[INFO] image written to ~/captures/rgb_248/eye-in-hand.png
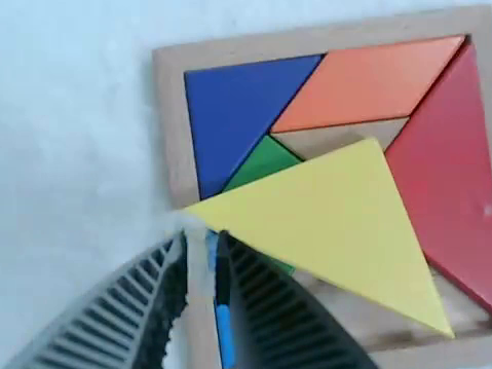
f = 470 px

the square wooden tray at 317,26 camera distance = 15.3 centimetres
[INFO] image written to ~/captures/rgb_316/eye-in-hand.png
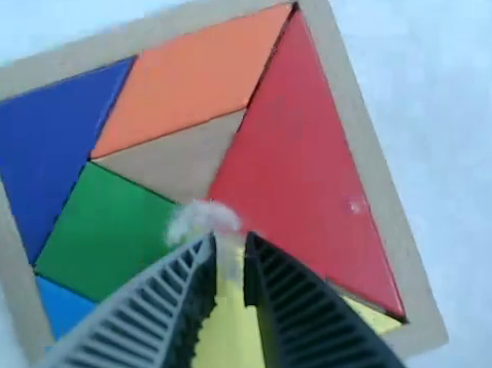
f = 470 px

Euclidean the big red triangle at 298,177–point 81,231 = 6.2 centimetres
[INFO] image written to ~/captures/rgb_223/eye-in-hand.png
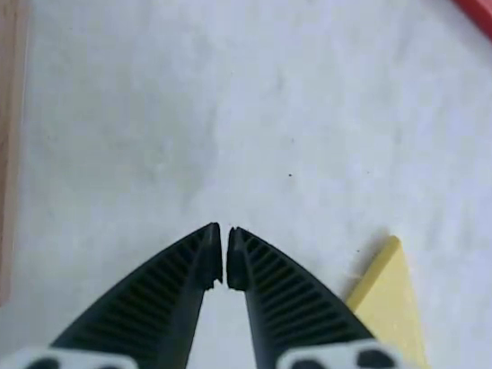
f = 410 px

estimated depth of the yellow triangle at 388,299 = 16.7 centimetres
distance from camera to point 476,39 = 15.5 centimetres
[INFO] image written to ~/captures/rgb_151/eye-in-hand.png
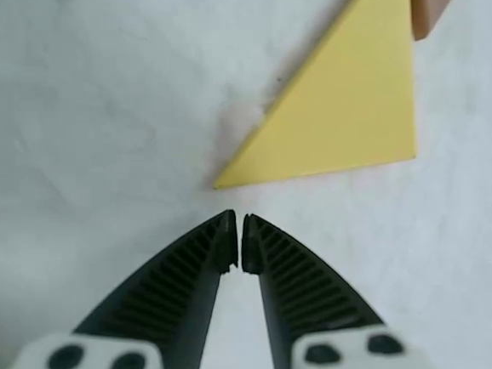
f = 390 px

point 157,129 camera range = 13.1 centimetres
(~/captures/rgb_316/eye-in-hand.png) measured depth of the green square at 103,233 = 12.8 centimetres
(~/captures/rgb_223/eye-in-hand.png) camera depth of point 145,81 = 15.2 centimetres
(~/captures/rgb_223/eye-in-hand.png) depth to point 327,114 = 15.7 centimetres
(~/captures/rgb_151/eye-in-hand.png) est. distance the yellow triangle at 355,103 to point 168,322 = 9.4 centimetres
